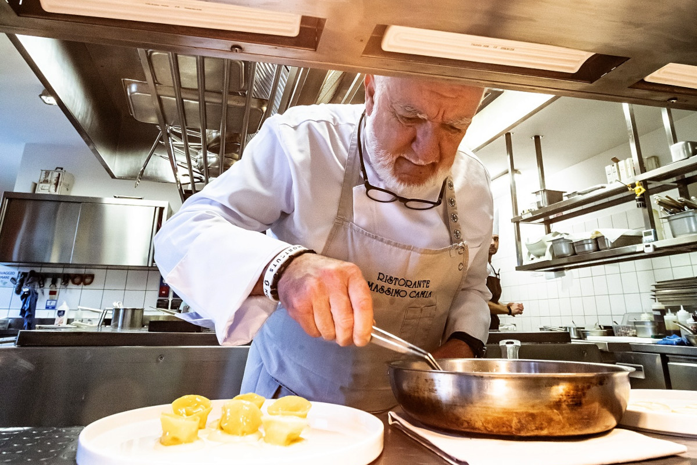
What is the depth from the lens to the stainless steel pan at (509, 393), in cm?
51.7
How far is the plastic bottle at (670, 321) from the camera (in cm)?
323.4
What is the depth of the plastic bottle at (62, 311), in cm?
425.4
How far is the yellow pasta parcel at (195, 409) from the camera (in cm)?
58.5
